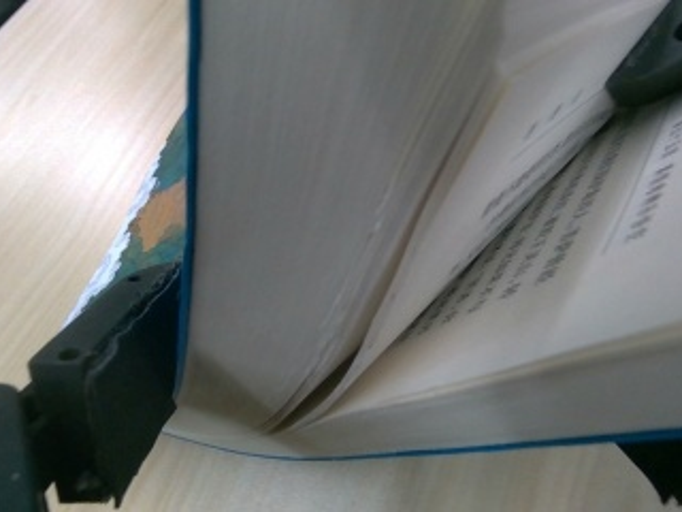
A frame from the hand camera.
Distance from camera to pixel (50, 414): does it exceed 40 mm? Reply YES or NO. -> YES
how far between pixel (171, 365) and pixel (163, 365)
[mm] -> 2 mm
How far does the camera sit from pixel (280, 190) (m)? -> 0.062 m
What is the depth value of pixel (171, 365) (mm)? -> 82 mm
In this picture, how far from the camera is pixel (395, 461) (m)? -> 0.183 m
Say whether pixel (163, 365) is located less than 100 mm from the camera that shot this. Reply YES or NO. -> YES
